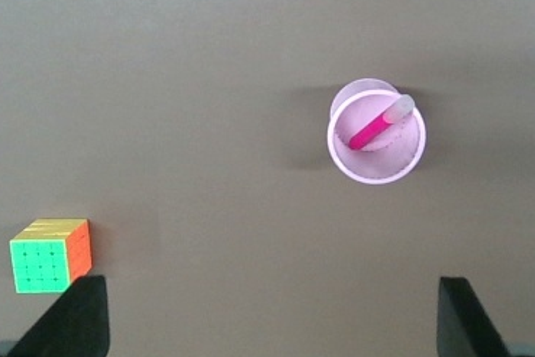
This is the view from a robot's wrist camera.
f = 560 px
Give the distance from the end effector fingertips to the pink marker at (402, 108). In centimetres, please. 35.9 centimetres
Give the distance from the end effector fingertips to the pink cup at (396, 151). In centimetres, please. 42.8 centimetres
